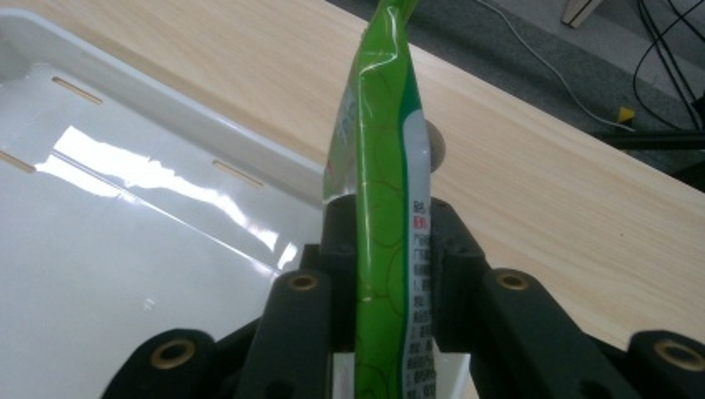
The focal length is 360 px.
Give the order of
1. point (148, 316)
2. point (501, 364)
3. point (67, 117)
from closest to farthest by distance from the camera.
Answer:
point (501, 364)
point (148, 316)
point (67, 117)

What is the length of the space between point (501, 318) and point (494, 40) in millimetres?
1299

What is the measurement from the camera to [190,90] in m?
0.25

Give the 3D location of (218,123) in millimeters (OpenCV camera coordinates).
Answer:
(-73, -41, 198)

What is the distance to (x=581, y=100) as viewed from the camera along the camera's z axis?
3.738 feet

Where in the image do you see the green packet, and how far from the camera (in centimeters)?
(383,167), 8.0 centimeters

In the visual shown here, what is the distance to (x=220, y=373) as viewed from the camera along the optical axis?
0.06 m

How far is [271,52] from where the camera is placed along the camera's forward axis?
0.875ft

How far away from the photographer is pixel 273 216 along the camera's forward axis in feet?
0.73

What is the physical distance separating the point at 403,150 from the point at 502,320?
0.04 metres

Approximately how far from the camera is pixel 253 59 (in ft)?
0.86

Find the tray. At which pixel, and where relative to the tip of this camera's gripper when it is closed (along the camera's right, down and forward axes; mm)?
(123, 250), offset (-137, 22, 90)

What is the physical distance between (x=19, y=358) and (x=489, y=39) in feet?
4.27

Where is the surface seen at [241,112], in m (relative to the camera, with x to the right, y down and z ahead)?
(-0.075, -0.059, 0.246)

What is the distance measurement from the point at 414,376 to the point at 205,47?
26.3 centimetres

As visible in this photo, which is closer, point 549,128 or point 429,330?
point 429,330

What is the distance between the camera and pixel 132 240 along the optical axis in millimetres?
205

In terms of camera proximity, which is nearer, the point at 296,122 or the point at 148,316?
the point at 148,316

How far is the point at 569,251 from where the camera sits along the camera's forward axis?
248 mm
